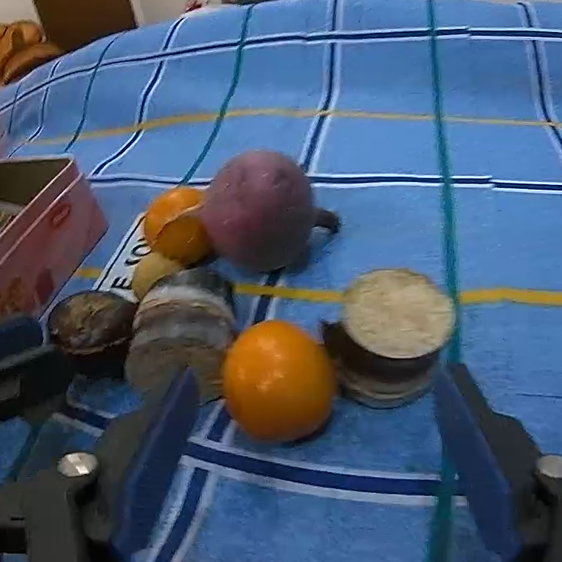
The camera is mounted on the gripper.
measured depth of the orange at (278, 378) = 13 cm.
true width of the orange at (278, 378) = 4 cm.
